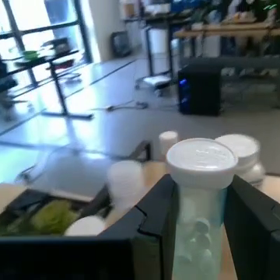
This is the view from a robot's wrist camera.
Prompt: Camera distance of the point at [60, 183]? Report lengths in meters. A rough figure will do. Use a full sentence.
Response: The depth at the point at [60, 183] is 2.0 m.

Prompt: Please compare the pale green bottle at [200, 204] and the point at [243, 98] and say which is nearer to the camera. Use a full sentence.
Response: Of the pale green bottle at [200, 204] and the point at [243, 98], the lower depth value goes to the pale green bottle at [200, 204].

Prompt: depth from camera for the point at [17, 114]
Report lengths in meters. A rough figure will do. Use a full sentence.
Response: The point at [17, 114] lies at roughly 3.4 m from the camera.

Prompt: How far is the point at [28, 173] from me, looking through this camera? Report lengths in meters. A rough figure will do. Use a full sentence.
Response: In camera coordinates, the point at [28, 173] has a depth of 2.2 m.

